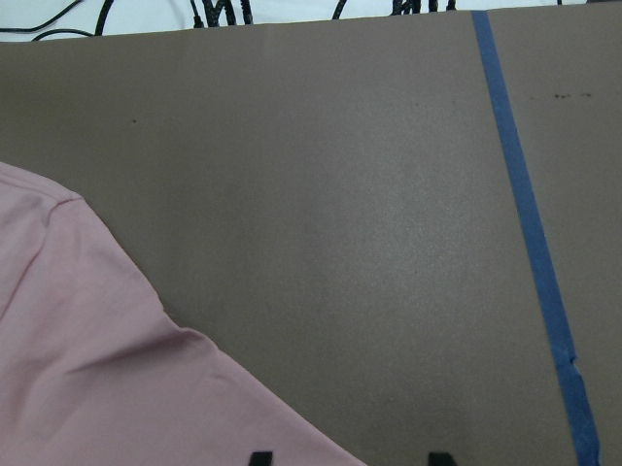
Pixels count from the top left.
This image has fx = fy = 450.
- pixel (465, 145) distance from lens: 0.246 m
- range pixel (535, 199) to pixel (381, 242): 0.082 m
- sensor-to-pixel (535, 199) distance: 0.228 m
- distance from camera to pixel (152, 411): 0.192 m
- depth of pixel (465, 376): 0.191 m
- dist pixel (465, 145) to pixel (384, 102): 0.053 m
- pixel (384, 102) distance from viewpoint: 0.264 m
